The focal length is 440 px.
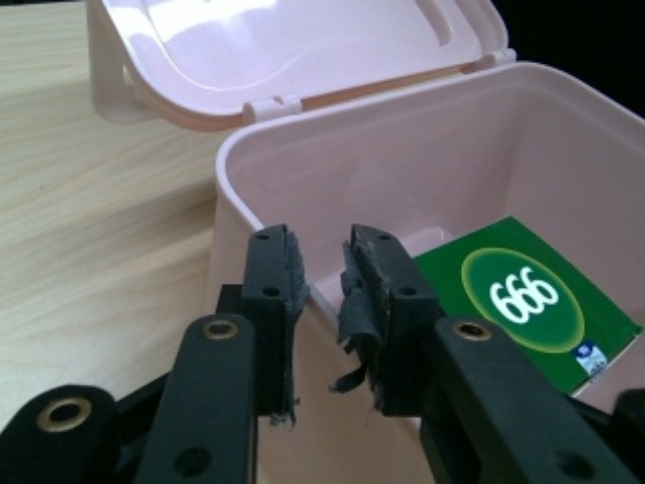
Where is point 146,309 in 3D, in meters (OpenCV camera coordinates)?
(-0.094, 0.036, 0.226)

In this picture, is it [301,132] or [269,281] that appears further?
[301,132]

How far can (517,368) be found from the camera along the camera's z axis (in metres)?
0.065

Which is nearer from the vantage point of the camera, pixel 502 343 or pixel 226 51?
pixel 502 343

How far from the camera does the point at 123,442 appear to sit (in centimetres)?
6.2

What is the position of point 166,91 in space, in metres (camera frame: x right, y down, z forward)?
(-0.059, -0.057, 0.160)

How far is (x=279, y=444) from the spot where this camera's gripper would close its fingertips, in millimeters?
90

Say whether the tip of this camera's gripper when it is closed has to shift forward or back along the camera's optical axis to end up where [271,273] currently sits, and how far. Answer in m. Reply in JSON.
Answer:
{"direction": "back", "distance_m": 0.030}

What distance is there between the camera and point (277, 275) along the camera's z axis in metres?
0.084

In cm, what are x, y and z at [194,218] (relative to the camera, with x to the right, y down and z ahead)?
(-8.3, -1.5, 27.5)

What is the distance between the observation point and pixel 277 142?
0.489ft

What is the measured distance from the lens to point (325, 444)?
13.8cm

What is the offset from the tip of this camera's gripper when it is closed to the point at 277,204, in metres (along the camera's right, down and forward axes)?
(-0.018, -0.022, 0.061)

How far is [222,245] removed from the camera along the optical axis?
126 mm

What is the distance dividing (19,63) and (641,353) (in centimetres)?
47.0

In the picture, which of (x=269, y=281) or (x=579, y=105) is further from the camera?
(x=579, y=105)

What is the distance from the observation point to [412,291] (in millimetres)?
82

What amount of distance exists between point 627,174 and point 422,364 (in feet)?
0.717

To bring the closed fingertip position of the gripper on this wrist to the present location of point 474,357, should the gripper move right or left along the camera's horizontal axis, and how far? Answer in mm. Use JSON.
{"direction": "right", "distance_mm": 23}

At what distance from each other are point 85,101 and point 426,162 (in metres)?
0.260

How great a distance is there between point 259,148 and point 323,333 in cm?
7.1

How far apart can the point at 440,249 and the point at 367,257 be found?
11.6cm

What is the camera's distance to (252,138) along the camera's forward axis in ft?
0.440

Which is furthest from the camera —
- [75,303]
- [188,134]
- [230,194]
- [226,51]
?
[188,134]

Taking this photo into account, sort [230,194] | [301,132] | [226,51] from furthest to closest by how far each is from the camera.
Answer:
[226,51], [301,132], [230,194]

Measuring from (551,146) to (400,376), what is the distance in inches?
8.96

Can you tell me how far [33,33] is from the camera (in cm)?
36.1
